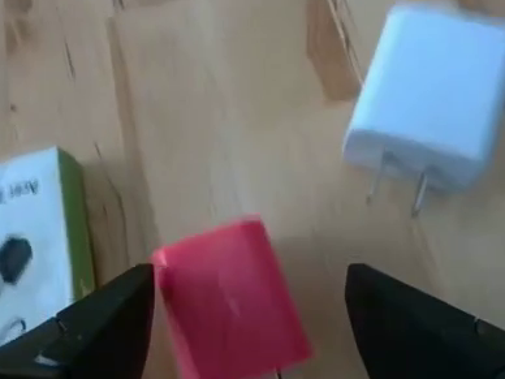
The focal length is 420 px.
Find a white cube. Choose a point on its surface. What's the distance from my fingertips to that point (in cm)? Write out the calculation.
Where the fingertips would meet: at (260, 287), depth ~ 11.0 cm
White cube: at (431, 103), depth ~ 11.5 cm
Ahead = object depth - fingertip depth = 11.5 - 11.0 = 0.5 cm
Right of the fingertips ~ 4.7 cm
Down from the fingertips ~ -4.9 cm
Distance = sqrt(ahead**2 + right**2 + down**2) = sqrt(0.5**2 + 4.7**2 + (-4.9)**2) = 6.8 cm
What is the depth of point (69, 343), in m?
0.064
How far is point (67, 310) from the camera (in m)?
0.076
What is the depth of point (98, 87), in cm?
16.2
